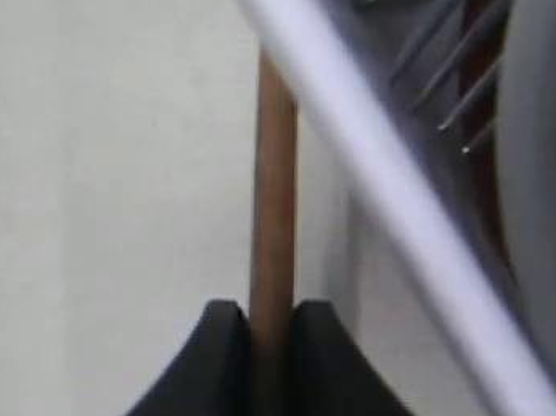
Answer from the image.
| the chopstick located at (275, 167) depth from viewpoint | 11.8 centimeters |
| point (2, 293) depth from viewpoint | 16.7 centimeters |
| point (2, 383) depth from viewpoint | 17.0 centimeters |
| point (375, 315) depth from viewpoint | 15.8 centimeters |
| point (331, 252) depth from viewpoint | 15.7 centimeters |
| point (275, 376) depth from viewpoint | 10.1 centimeters |
